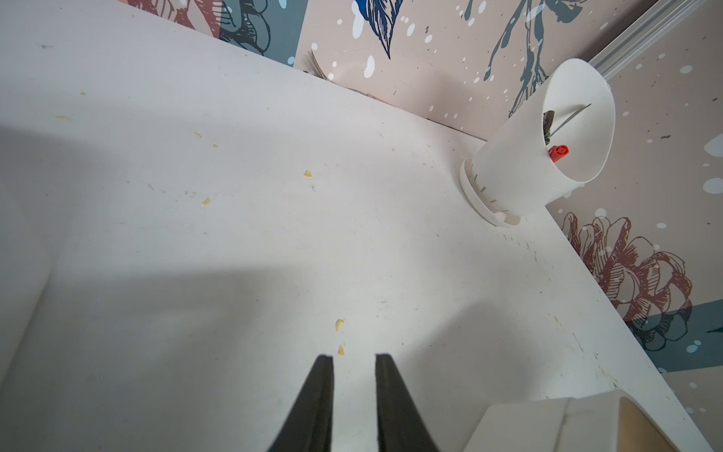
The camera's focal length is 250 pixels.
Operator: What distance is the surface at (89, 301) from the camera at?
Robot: 11.6 cm
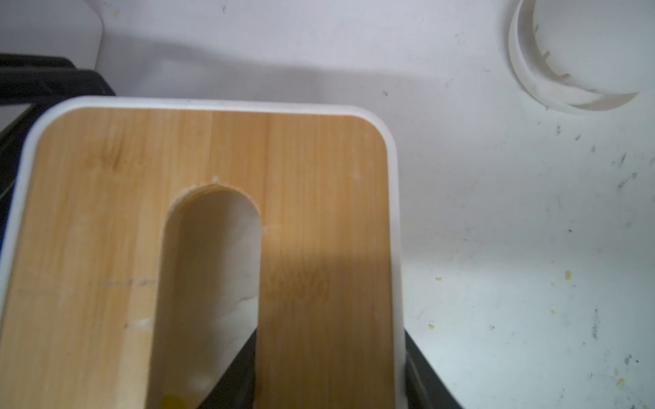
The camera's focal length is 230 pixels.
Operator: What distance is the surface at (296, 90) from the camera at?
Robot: 18.6 cm
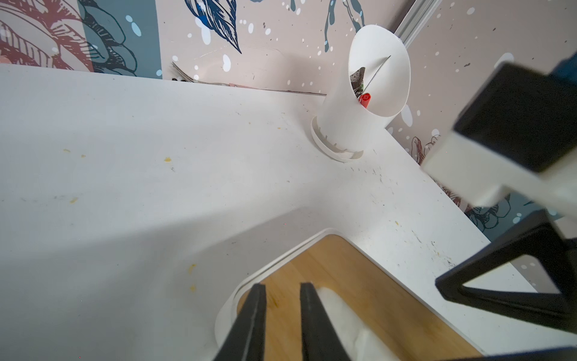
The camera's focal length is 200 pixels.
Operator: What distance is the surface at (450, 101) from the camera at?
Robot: 51.2 cm
